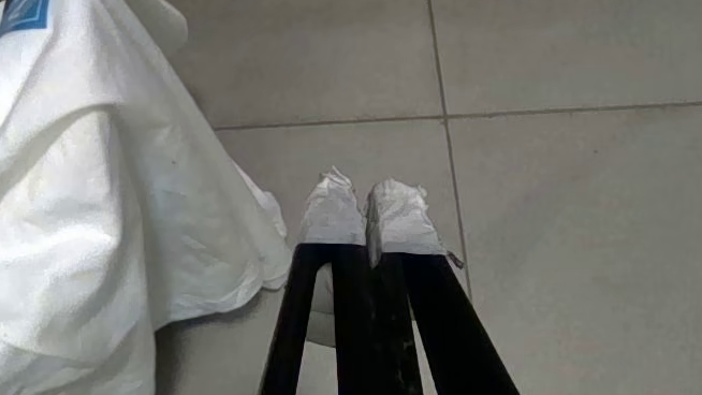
camera distance: pixel 105,48 less than pixel 433,147?

yes

Compute the depth of pixel 249,315 in camera coordinates. Measure in cm.

63.9

What is the Euclidean distance between pixel 433,147 and pixel 105,48 (cm)?

47.4

How far apart are pixel 491,155 and pixel 513,316 in real space, point to point (cm)?

16.7

what's the real distance pixel 330,76 to pixel 249,315
Measure in cm.

27.3

